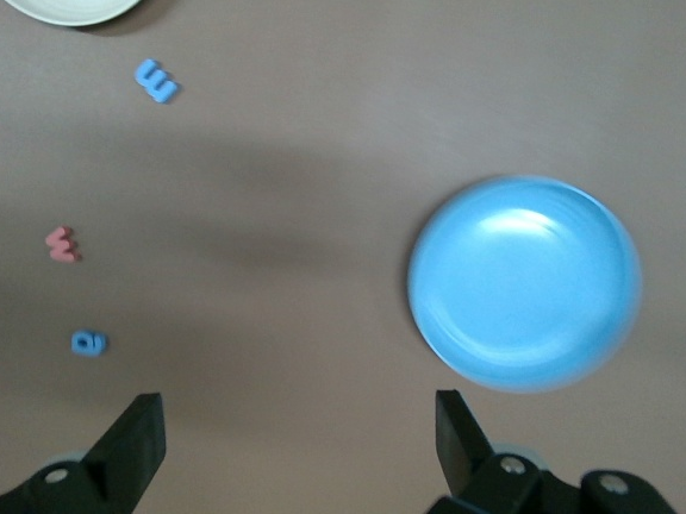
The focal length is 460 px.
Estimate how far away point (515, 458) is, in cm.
10.5
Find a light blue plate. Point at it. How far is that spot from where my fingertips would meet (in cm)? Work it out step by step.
Where the fingertips would meet: pixel (301, 397), depth ≈ 16.4 cm
Light blue plate: pixel (525, 273), depth ≈ 42.8 cm
Forward = object depth - fingertip depth = 42.8 - 16.4 = 26.4 cm
Right of the fingertips ≈ 19.2 cm
Down from the fingertips ≈ -2.0 cm
Total distance = √(forward² + right² + down²) = √(26.4² + 19.2² + (-2.0)²) = 32.7 cm
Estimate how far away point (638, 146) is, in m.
0.405
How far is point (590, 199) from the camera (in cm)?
39.8
